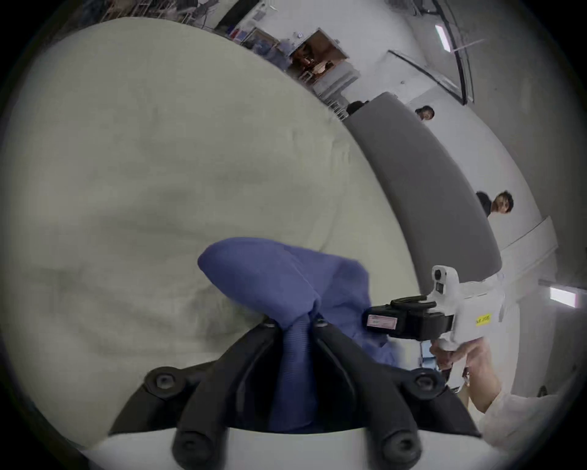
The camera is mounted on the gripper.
How far away does the surface at column 247, row 147 sit from the point where this was shot? (in centimetres)
Answer: By my estimate, the surface at column 247, row 147 is 23.3 cm from the camera.
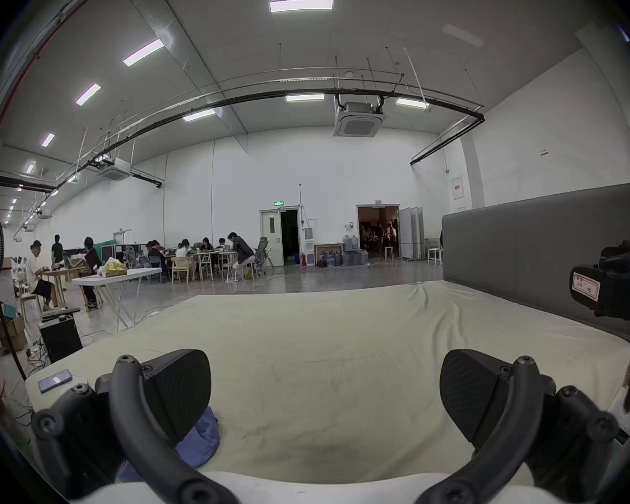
How far away does the surface at column 391, row 104 sit from the point where this was shot? (in centimetres)
Answer: By my estimate, the surface at column 391, row 104 is 531.5 cm from the camera.
